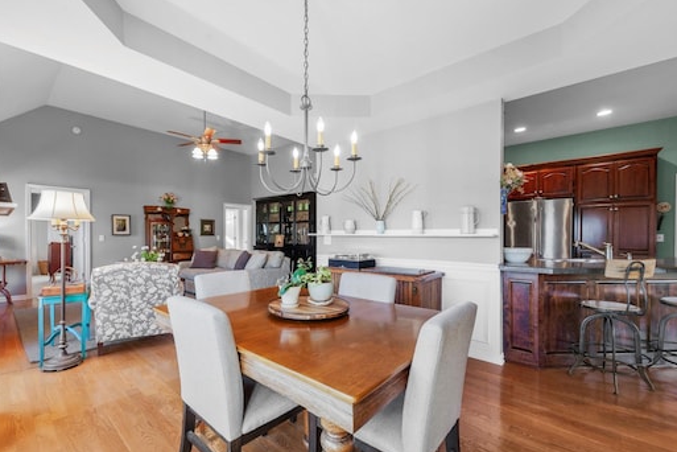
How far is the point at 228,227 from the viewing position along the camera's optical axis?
8.52 m

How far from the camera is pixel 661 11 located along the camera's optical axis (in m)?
2.03

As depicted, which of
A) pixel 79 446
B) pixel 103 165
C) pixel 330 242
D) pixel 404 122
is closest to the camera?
pixel 79 446

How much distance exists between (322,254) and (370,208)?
3.12 ft

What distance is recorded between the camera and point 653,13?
205 cm

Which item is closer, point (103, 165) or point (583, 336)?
point (583, 336)

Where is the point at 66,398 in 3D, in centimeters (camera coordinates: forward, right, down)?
(209, -196, 124)

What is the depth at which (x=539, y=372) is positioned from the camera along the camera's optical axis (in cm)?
290

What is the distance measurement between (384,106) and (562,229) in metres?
3.60

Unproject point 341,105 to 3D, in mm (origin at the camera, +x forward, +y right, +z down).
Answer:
(3463, 4, -1247)

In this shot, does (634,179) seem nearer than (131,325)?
No

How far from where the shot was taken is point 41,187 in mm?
5260

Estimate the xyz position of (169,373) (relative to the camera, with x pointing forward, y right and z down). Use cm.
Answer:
(257, -145, 126)

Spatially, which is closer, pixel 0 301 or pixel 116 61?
pixel 116 61

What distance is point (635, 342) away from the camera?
2.95m

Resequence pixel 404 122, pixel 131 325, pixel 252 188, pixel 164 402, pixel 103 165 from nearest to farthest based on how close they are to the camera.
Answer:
pixel 164 402 → pixel 131 325 → pixel 404 122 → pixel 103 165 → pixel 252 188

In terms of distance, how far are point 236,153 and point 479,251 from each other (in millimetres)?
6649

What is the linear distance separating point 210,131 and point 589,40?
4280 mm

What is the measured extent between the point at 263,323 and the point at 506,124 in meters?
4.98

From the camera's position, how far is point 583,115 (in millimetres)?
4821

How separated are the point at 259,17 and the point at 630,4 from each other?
2.19 metres

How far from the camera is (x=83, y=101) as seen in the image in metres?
5.25

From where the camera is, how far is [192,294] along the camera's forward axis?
5.21m
